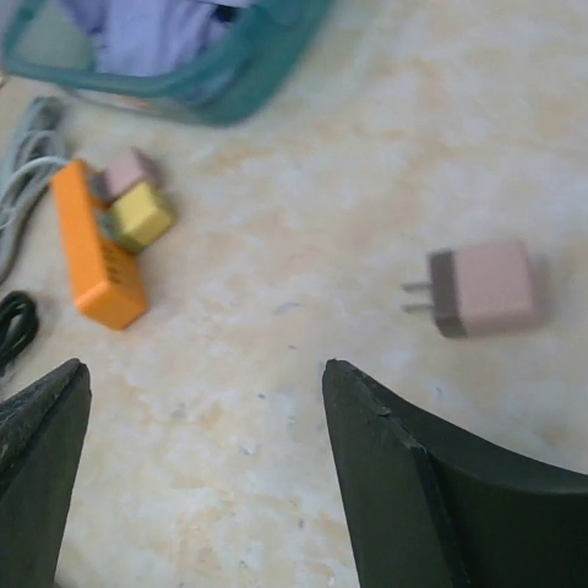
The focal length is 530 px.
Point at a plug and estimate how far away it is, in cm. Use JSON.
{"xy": [482, 288], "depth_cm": 25.4}
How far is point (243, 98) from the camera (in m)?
0.41
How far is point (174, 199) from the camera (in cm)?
44.1
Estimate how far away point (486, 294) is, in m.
0.25
